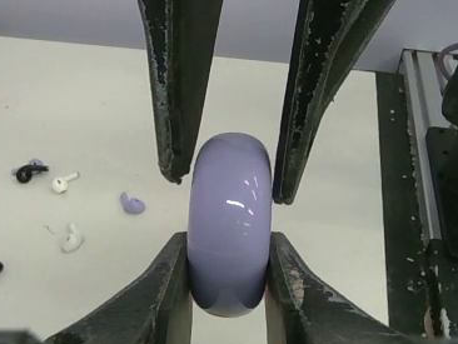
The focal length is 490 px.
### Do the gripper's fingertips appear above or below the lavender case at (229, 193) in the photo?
below

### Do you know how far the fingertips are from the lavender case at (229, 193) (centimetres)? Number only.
3.7

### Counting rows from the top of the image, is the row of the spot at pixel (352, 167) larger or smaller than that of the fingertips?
smaller

